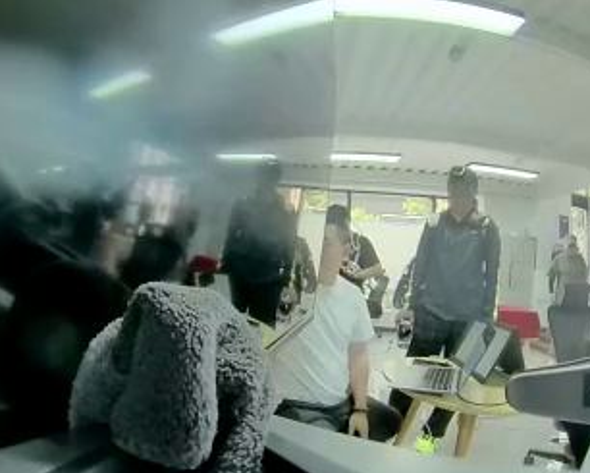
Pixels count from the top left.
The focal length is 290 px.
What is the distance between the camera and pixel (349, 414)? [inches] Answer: 46.7 inches
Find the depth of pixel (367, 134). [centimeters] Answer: 420.3 centimeters
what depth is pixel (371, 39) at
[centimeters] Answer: 252.0 centimeters
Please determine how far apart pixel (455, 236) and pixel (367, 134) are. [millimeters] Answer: 2705 millimeters
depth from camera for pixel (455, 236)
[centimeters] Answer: 189.2 centimeters
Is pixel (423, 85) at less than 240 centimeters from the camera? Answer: no
